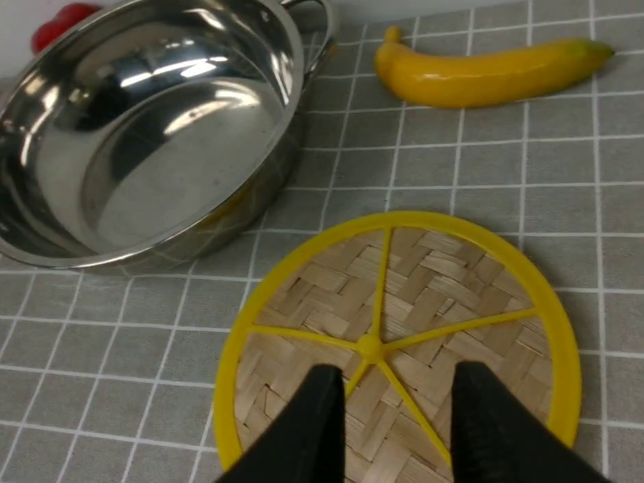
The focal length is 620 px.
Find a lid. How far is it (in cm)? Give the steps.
Location: (443, 291)
Edges: (224, 347), (577, 347)
Apparent span = 577 − 224 = 353 px
Physical span ≈ 22.4 cm
Distance from the camera = focal length × physical span / apparent span = 620 × 22.4 / 353 = 39.3 cm
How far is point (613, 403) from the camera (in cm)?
34.2
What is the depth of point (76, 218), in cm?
52.8
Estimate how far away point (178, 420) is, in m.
0.41
